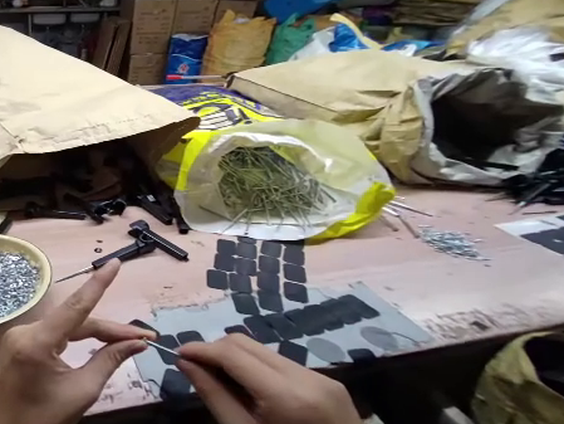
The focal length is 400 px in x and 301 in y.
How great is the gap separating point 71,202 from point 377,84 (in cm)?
69.6

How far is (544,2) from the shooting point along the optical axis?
1.53m

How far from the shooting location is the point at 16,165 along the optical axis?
630mm

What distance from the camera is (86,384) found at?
237 millimetres

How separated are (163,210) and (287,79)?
0.56 meters

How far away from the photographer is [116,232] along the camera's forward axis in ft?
1.94

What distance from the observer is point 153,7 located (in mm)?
2277

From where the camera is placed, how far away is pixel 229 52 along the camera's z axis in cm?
254.3

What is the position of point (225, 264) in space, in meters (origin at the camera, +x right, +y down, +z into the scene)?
(-0.072, 0.098, 0.605)

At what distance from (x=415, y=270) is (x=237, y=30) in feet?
7.89

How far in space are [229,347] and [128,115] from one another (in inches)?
18.94

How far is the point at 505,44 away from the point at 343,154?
2.528 ft

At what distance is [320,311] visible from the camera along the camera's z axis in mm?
578

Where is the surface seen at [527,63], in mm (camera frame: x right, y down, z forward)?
(500, -459, 1243)

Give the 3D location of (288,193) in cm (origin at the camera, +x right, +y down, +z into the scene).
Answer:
(1.0, -4.4, 81.8)

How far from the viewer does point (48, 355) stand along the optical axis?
216mm

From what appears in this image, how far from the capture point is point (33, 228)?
1.751ft

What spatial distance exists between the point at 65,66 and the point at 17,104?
16.6cm
